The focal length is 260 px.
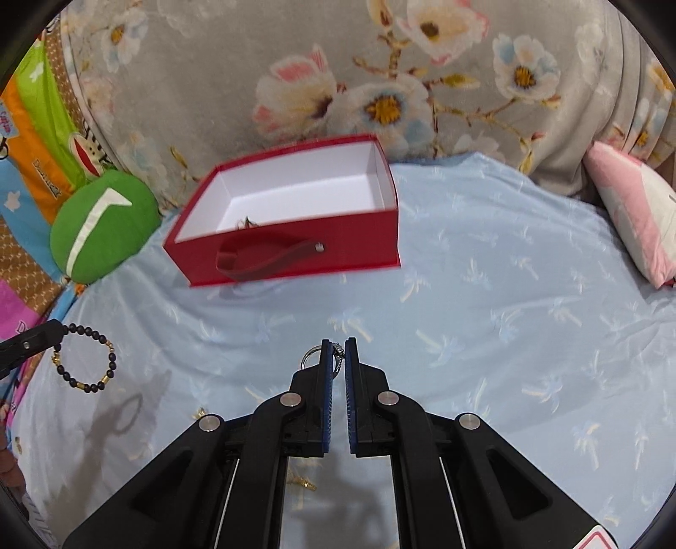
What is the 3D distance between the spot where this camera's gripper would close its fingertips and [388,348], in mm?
132

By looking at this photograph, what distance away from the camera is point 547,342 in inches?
8.39

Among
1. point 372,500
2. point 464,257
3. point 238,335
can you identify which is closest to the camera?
point 372,500

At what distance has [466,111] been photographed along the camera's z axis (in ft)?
1.285

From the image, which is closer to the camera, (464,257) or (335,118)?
(464,257)

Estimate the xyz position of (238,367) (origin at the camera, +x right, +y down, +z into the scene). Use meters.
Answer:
(-0.107, 0.088, 0.253)

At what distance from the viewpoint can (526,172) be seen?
16.63 inches

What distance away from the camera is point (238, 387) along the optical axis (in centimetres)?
23.5

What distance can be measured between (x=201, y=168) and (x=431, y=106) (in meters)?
0.526

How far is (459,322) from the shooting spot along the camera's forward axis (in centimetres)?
25.8

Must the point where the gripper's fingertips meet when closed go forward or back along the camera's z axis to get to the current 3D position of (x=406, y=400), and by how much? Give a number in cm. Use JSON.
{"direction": "back", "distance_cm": 5.0}

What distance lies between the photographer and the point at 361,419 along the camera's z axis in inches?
2.89

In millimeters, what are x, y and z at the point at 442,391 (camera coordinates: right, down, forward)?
(90, 94, 205)

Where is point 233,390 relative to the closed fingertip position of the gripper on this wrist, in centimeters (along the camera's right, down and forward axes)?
(-10.7, 7.0, 10.2)

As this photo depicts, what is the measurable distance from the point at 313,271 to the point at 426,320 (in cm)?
16.1

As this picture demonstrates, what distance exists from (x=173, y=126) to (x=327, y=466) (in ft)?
2.178

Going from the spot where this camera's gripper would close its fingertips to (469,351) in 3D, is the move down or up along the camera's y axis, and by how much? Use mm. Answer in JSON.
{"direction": "down", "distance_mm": 30}

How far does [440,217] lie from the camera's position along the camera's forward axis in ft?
1.318

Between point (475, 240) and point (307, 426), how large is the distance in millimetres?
377

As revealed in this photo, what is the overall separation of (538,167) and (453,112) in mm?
224

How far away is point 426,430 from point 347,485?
0.146 metres

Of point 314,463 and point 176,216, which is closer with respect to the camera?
point 314,463

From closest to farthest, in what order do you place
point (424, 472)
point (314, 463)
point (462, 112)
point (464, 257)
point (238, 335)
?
1. point (424, 472)
2. point (314, 463)
3. point (238, 335)
4. point (464, 257)
5. point (462, 112)

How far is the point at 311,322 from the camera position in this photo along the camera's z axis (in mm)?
289

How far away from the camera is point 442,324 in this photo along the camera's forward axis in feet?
0.855

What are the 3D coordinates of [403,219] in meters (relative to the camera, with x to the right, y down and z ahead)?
(0.104, -0.105, 0.414)

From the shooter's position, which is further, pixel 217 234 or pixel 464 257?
pixel 464 257
